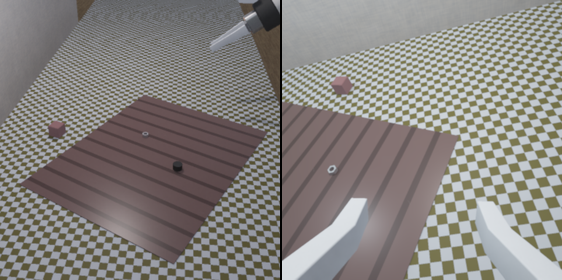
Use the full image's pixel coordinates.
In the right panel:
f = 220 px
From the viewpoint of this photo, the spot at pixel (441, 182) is 0.308 meters away.
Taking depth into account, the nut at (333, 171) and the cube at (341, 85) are 0.194 meters apart.
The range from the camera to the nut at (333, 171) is 0.350 meters.
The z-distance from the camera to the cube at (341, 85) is 0.455 meters.
